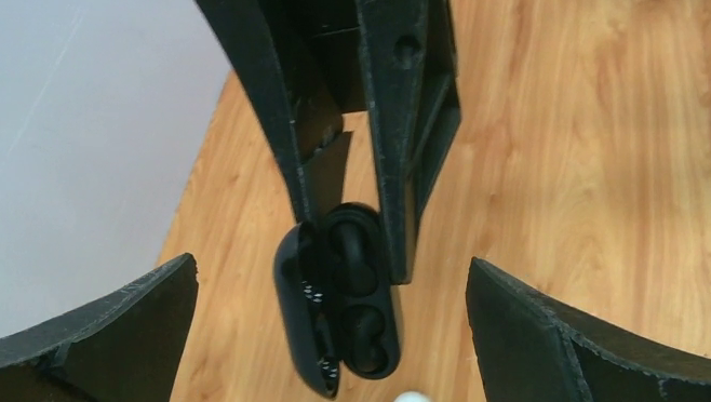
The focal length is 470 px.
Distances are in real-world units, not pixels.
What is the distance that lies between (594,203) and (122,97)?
0.564m

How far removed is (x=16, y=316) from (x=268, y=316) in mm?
272

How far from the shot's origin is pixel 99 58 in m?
0.560

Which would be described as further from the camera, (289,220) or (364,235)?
(289,220)

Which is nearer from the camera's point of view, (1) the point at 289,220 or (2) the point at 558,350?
(2) the point at 558,350

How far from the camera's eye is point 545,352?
3.77 inches

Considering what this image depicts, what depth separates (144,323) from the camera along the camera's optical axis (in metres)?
0.104

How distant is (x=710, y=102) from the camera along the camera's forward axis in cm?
46.3

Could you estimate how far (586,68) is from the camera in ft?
1.730

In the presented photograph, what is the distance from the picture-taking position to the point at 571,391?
0.085 metres

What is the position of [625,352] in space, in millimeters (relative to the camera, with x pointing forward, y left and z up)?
(80, -46, -26)

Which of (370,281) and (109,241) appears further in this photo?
(109,241)

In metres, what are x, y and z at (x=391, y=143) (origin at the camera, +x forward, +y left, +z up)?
(0.151, -0.011, 0.018)

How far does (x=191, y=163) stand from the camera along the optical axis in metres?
0.701

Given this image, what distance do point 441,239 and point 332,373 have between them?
1.175 ft

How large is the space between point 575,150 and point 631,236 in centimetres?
10.4

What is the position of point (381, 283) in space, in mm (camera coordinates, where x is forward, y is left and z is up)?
(162, -9, -29)

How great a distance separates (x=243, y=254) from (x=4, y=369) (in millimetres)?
546

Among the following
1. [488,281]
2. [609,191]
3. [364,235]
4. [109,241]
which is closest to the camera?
[488,281]

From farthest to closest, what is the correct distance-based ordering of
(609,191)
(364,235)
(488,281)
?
(609,191) → (364,235) → (488,281)

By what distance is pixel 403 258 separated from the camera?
0.161m

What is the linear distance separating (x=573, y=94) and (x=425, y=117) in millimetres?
418

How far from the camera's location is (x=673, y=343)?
39.0cm
